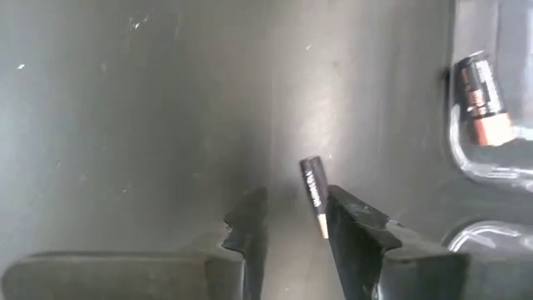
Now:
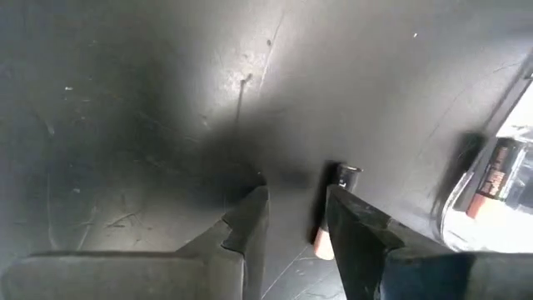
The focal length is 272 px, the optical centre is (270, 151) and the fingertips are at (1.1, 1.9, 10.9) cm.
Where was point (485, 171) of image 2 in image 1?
[462, 98]
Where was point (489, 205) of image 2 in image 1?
[491, 125]
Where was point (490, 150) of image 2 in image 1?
[453, 79]
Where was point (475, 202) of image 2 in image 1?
[478, 129]
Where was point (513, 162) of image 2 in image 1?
[478, 76]
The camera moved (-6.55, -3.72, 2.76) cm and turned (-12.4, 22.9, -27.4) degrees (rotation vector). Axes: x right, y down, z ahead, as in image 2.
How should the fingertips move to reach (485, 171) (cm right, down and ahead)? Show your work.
Match in image 1: (462, 98)
Lens distortion: small
Without the rotation = (462, 98) rotated by (12.4, -22.9, 27.4) degrees = (350, 110)
Parallax in x = 350 - 485 = -135 px
Pixels from centre = 350 - 270 = 80 px
Depth = (focal length × move right - pixels from centre × move ahead) / parallax = (272 × (-6.55) - 80 × 2.76) / (-135) = (-1781.6 - 220.8) / (-135) = -2002.4 / (-135) = 14.8 cm
Right of the camera ≈ 11.9 cm
Down from the camera ≈ 1.1 cm
From the fingertips = (right, down, depth) - fingertips = (11.9, 1.1, 14.8) - (1.1, 1.9, 10.9) = (10.8, -0.8, 3.9) cm
Between the fingers? no
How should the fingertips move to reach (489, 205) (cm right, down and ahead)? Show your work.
Match in image 1: (491, 125)
Lens distortion: small
Without the rotation = (491, 125) rotated by (12.4, -22.9, 27.4) degrees = (355, 140)
Parallax in x = 355 - 489 = -134 px
Pixels from centre = 355 - 270 = 85 px
Depth = (focal length × move right - pixels from centre × move ahead) / parallax = (272 × (-6.55) - 85 × 2.76) / (-134) = (-1781.6 - 234.6) / (-134) = -2016.2 / (-134) = 15.0 cm
Right of the camera = (x - centre x) × depth / focal length = (489 - 270) × 15.0 / 272 = 12.1 cm
Down from the camera = (y - centre y) × depth / focal length = (205 - 151) × 15.0 / 272 = 3.0 cm
From the fingertips = (right, down, depth) - fingertips = (12.1, 3.0, 15.0) - (1.1, 1.9, 10.9) = (11.0, 1.1, 4.1) cm
Between the fingers? no
